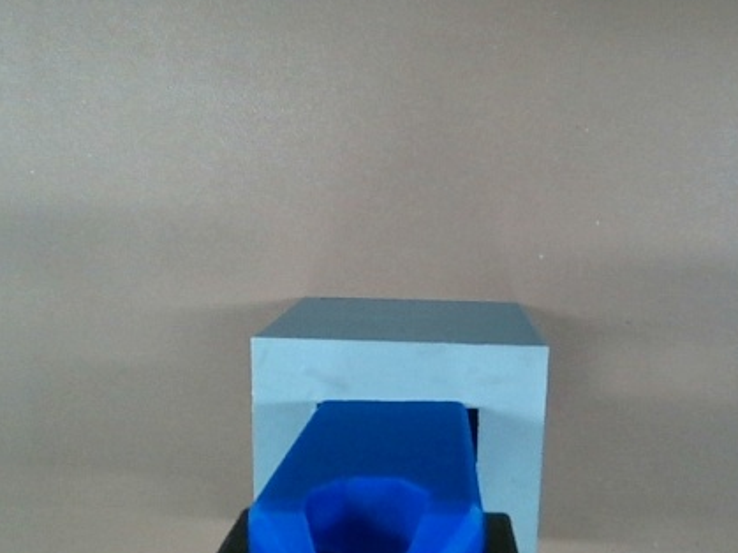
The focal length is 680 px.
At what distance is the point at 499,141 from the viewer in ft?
0.88

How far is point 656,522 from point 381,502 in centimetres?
19.6

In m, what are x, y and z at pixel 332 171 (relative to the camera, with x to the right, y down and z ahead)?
(-0.014, -0.042, 0.276)

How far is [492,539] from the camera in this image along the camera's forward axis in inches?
5.05

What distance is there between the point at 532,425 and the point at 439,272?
3.60 inches

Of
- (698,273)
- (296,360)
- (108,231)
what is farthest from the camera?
(108,231)

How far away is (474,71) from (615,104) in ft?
0.19

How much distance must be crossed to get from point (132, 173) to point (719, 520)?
0.947 ft

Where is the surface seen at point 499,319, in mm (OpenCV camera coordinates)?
(47, 16, 240)

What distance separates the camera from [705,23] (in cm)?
25.5

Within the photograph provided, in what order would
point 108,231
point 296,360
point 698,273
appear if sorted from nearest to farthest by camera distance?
1. point 296,360
2. point 698,273
3. point 108,231

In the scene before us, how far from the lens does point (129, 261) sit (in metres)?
0.29

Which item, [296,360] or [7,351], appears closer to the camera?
[296,360]

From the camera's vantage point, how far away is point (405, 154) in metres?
0.27

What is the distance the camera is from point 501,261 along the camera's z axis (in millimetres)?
275

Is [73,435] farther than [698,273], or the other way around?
[73,435]

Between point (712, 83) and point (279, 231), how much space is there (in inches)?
7.18

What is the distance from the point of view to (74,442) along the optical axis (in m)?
0.30

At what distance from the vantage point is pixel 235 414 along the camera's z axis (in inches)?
11.56

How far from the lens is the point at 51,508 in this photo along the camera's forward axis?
0.31 m

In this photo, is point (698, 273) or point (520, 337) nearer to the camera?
point (520, 337)

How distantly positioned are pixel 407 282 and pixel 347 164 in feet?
0.17

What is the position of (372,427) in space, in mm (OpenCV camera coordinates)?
(1, 40, 178)
